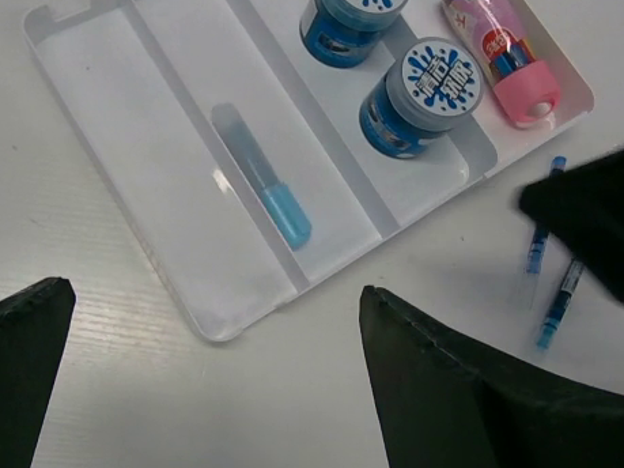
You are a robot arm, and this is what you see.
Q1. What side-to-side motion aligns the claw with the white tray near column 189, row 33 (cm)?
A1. left 3.2

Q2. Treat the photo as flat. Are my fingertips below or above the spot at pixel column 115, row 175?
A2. below

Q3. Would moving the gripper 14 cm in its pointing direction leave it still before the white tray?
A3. yes

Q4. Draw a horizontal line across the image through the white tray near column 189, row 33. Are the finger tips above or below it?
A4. below

